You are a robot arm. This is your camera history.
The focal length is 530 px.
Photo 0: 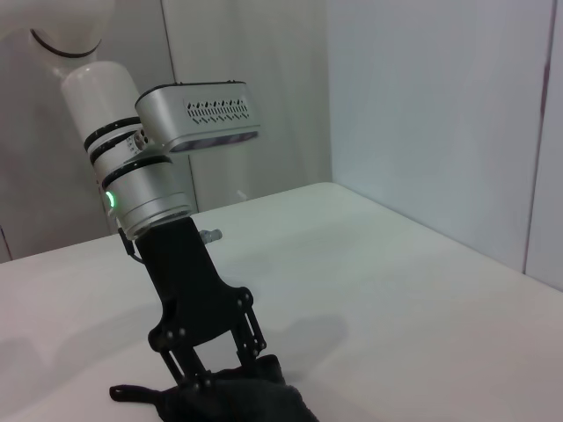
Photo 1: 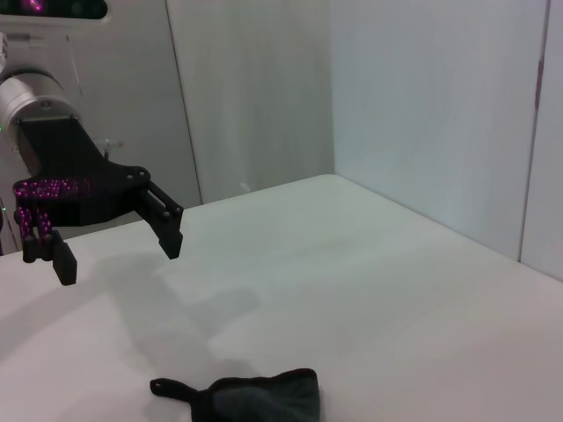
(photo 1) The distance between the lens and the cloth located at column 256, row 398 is 16.2 in.
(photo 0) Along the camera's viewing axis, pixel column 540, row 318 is 20.1 in out.
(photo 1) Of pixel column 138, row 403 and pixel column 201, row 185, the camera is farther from pixel column 201, row 185.
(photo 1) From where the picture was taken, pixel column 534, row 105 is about 21.1 in away.
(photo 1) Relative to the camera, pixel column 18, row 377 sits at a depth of 19.2 in.
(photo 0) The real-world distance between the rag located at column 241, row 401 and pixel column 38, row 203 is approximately 64.6 in.
